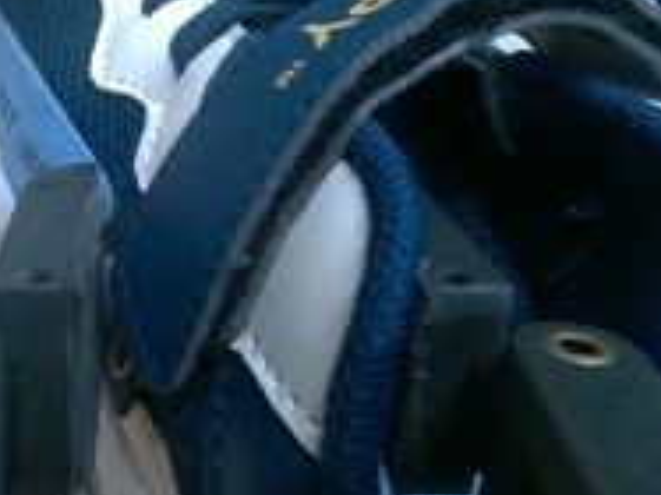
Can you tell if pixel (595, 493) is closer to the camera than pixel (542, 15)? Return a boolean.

True

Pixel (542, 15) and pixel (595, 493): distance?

Around 5 cm.

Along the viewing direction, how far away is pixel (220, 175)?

Pixel (220, 175) sits about 7 cm away.

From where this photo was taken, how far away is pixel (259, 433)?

8 cm.

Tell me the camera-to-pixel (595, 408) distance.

Somewhere near 7 cm.

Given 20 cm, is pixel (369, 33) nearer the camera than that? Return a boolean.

True

